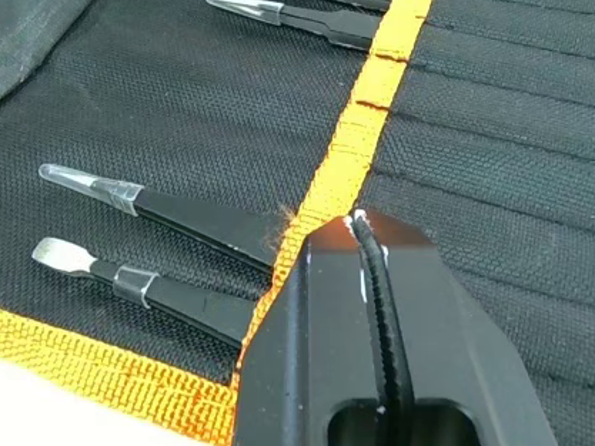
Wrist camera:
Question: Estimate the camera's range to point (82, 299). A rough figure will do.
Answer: 0.11 meters

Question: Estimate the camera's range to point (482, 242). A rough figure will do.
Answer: 0.11 meters

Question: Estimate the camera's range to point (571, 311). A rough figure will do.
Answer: 0.10 meters

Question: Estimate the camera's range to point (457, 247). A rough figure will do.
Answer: 0.11 meters

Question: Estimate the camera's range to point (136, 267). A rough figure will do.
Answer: 0.11 meters

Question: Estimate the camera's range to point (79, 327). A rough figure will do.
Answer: 0.11 meters

